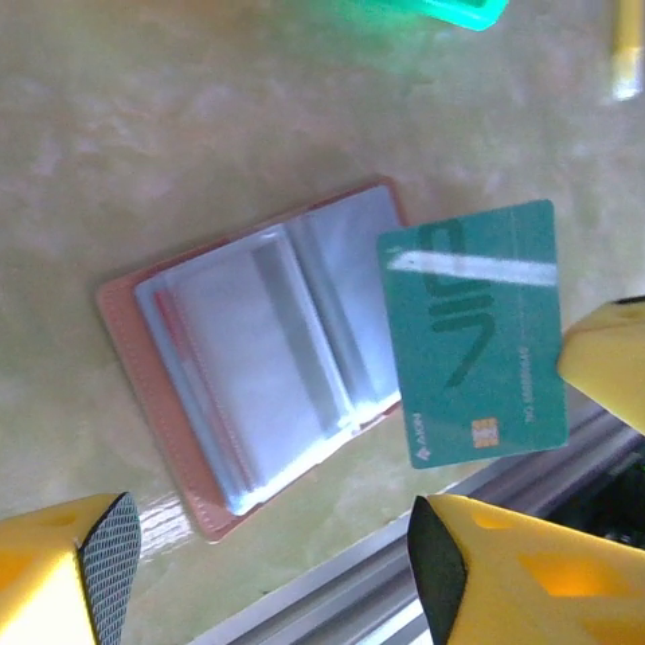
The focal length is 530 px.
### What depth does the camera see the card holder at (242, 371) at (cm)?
approximately 20.2 cm

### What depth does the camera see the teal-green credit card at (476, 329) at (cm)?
approximately 16.8 cm

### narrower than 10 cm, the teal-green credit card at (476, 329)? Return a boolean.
true

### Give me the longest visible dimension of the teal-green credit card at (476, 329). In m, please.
approximately 0.083 m

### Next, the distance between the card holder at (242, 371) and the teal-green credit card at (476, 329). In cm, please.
approximately 8.5 cm

